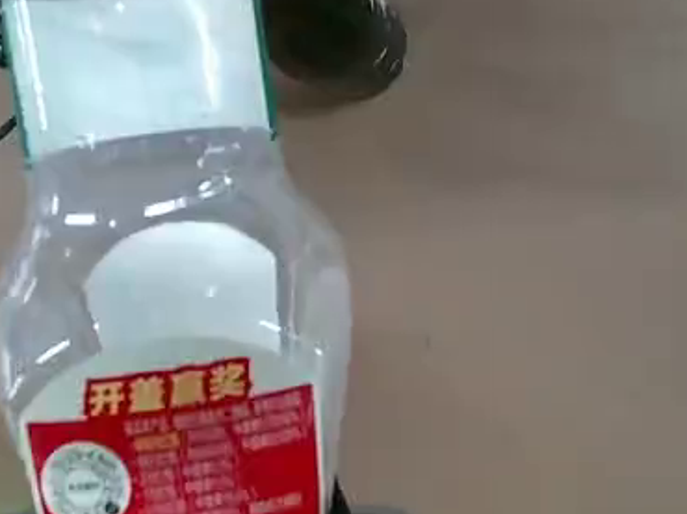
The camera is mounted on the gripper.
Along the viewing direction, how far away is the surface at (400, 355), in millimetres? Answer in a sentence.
The range from the camera to the surface at (400, 355) is 621 millimetres.
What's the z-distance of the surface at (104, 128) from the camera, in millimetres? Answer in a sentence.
Relative to the camera, the surface at (104, 128) sits at a depth of 99 millimetres.
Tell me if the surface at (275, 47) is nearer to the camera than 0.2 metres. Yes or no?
No.
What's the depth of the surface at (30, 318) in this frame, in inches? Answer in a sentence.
The range from the camera to the surface at (30, 318) is 3.9 inches.
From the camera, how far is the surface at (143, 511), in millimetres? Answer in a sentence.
The distance between the lens and the surface at (143, 511) is 102 millimetres.
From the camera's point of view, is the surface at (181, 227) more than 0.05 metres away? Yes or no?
Yes.
